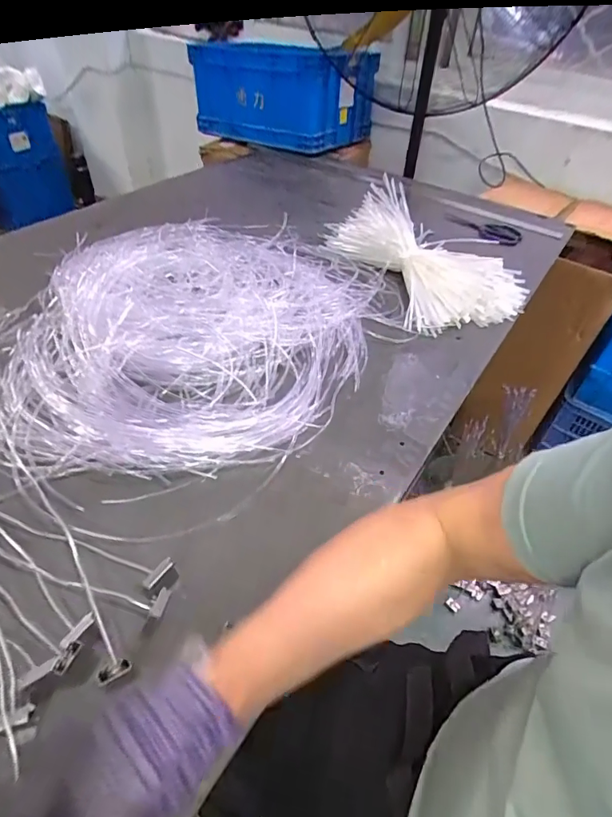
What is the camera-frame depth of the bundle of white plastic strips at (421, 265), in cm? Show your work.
Edges: (361, 201), (515, 318)
True size across the line of sight ≈ 39.3 cm
Size in the image = √((515 - 361)² + (318 - 201)²) = 193 px
Focal length ≈ 450 px
Depth = focal length · true size / size in the image = 450 · 39.3 / 193 = 91.6 cm
